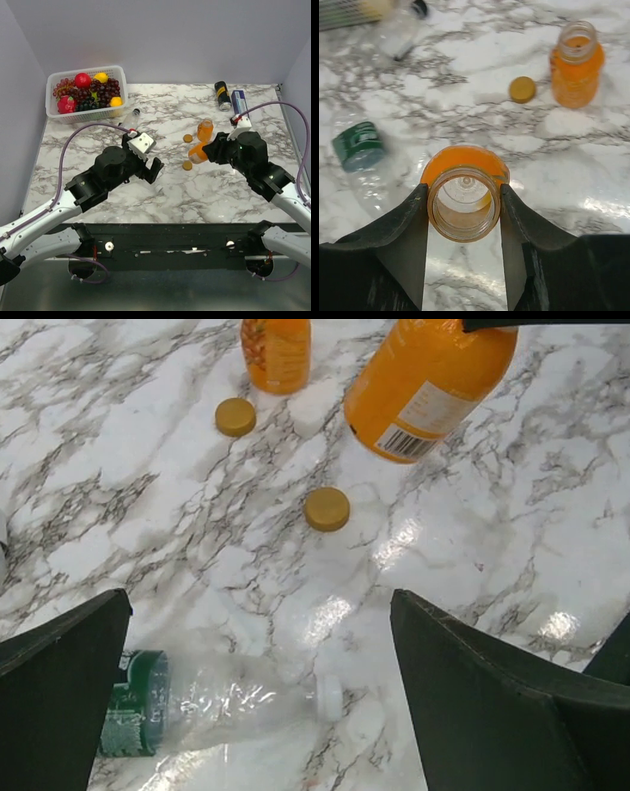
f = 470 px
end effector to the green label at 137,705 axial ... 0.034 metres.
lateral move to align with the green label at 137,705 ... Left: 0.087 metres.
